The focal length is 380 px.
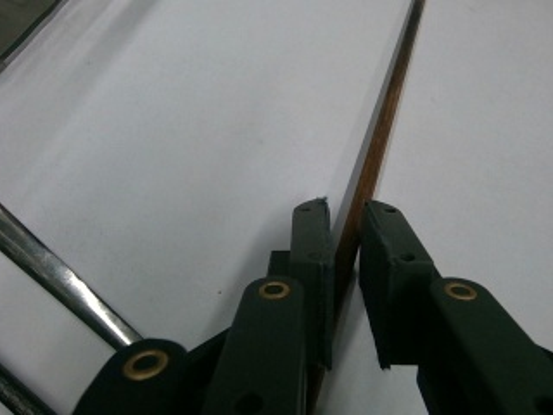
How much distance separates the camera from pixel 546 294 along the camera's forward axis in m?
0.112

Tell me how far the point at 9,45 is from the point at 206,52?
2.54 inches

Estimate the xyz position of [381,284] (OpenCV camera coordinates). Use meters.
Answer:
(0.022, 0.016, 0.076)

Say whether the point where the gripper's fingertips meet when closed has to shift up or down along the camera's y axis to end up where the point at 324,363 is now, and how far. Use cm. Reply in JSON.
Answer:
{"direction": "down", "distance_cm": 2.6}

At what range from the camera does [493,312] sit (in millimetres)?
61

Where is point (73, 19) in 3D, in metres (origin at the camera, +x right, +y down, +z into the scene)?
(-0.076, -0.071, 0.149)

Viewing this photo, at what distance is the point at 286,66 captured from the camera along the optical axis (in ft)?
0.476

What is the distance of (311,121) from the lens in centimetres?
13.5

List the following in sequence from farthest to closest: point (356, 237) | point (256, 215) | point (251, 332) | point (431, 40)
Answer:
point (431, 40), point (256, 215), point (356, 237), point (251, 332)

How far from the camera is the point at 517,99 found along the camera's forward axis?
5.69 inches

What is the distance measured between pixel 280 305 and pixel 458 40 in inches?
5.90

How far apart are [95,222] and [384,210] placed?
84mm

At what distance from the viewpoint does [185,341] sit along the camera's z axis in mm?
103

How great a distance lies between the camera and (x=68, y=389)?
98mm

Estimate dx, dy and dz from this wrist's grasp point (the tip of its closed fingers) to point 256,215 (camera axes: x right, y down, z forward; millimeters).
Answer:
(-26, -5, 7)

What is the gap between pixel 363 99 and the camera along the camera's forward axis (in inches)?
5.53

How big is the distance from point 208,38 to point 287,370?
0.438 feet

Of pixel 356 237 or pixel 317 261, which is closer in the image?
pixel 317 261

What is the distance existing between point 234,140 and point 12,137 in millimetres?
69

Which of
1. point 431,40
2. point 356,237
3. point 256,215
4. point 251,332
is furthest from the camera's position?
point 431,40

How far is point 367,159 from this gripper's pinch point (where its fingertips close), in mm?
32

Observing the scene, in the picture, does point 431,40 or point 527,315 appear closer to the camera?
point 527,315

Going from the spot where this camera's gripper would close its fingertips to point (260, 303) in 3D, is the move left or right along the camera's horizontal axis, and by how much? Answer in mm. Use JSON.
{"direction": "left", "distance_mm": 23}

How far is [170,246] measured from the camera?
114 mm

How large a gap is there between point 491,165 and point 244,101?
9.3 cm

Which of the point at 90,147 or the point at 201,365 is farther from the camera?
the point at 90,147

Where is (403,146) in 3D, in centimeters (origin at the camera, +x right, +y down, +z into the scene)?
(4.6, -2.2, 13.2)
